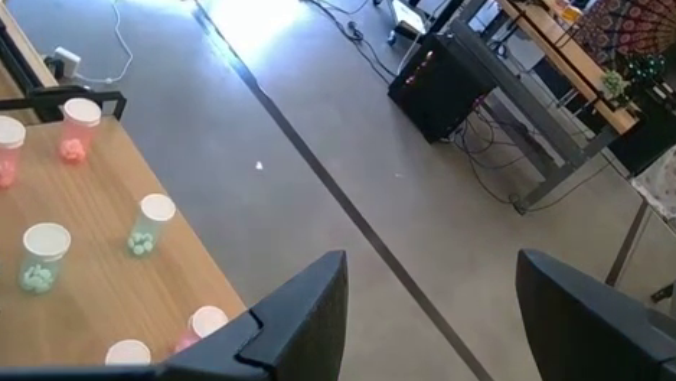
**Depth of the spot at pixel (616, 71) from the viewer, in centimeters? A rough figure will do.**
254 cm

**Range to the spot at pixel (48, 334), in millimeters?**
363 mm

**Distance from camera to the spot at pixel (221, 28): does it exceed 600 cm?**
No

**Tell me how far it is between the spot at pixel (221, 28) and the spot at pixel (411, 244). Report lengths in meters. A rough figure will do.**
1.50 m

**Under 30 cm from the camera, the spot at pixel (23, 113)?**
No

